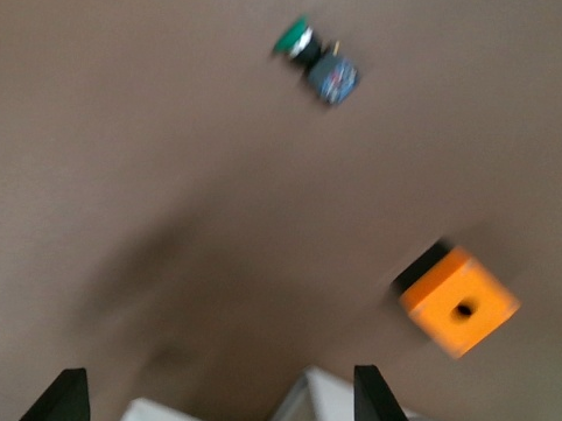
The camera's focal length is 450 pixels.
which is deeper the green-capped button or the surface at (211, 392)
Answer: The surface at (211, 392)
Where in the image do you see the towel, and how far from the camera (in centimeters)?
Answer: Not visible
